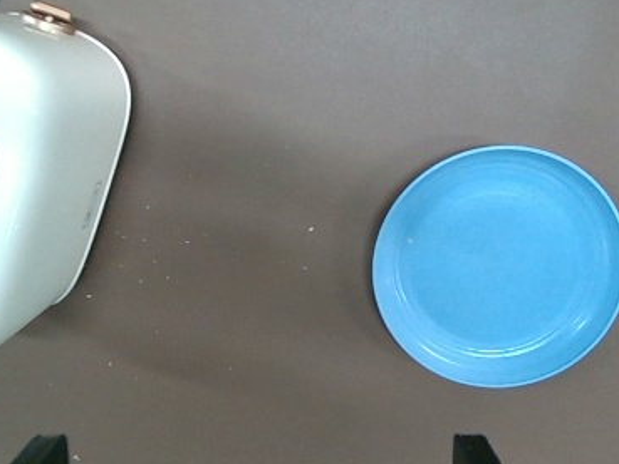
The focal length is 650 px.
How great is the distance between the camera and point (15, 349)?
1.892 feet

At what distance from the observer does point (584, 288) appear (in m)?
0.53

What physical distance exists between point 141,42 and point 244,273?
0.20 metres

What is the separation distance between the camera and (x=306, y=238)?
540 mm

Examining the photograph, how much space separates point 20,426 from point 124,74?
33.7 centimetres

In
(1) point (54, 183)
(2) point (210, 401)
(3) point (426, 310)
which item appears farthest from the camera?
(2) point (210, 401)

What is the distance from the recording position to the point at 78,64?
1.397ft

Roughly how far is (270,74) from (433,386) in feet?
0.98

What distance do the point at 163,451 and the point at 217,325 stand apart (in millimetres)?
134

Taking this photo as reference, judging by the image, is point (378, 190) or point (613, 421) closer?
point (378, 190)

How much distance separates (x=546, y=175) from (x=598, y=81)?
0.271 ft

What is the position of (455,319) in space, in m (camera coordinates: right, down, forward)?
(0.121, 0.072, 0.544)

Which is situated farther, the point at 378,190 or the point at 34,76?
the point at 378,190

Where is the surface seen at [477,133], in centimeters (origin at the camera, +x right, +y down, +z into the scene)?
(13.2, -7.8, 51.2)

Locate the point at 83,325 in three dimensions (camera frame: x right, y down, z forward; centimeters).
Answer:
(-19.8, 8.2, 56.8)

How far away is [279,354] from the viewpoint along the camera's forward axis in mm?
567

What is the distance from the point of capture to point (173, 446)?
594 mm

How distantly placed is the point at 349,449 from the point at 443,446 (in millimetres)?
83

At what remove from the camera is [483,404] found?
0.57 m

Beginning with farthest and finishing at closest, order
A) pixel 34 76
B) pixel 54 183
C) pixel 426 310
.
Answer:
pixel 426 310, pixel 54 183, pixel 34 76

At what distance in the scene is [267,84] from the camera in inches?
20.05

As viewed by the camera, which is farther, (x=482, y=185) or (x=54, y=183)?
(x=482, y=185)

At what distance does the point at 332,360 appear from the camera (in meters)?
0.57
